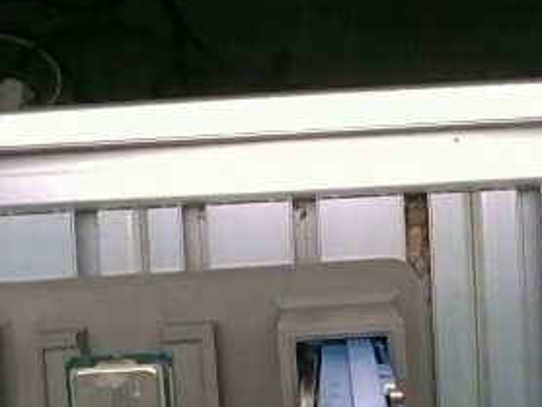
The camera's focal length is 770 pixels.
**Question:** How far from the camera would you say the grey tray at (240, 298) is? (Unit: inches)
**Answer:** 10.6 in

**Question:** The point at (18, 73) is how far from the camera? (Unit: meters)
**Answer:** 1.133 m

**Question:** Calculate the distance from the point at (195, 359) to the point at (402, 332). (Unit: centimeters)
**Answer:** 7.1 cm

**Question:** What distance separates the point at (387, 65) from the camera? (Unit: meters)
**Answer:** 1.086 m

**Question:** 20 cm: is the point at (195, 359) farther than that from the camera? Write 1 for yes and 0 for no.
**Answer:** 1

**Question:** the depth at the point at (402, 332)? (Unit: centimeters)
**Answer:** 24.1 cm

